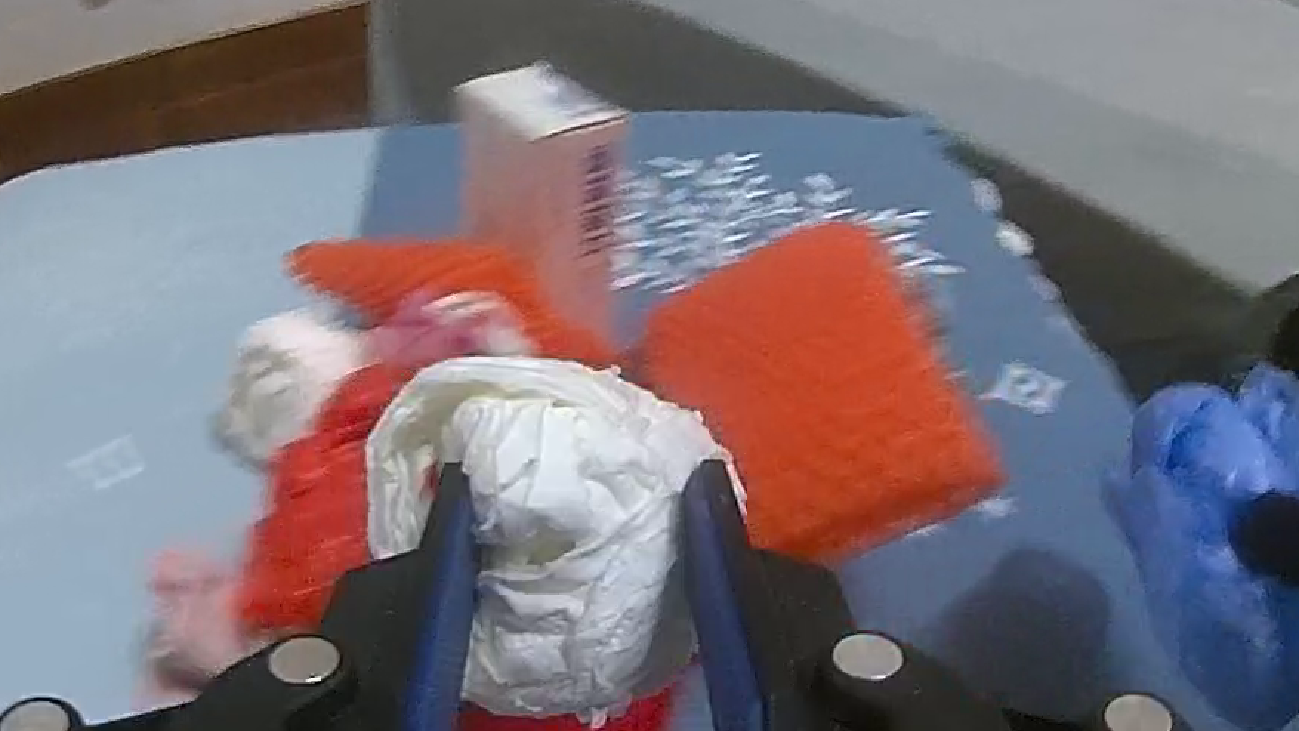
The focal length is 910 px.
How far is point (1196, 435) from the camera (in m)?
0.160
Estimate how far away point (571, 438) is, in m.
0.117
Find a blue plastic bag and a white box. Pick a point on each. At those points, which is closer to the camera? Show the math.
Blue plastic bag: at (1259, 644), depth ≈ 12.8 cm
White box: at (536, 136), depth ≈ 27.5 cm
Comparison: 12.8 < 27.5
Closer to the camera: blue plastic bag
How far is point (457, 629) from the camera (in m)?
0.093
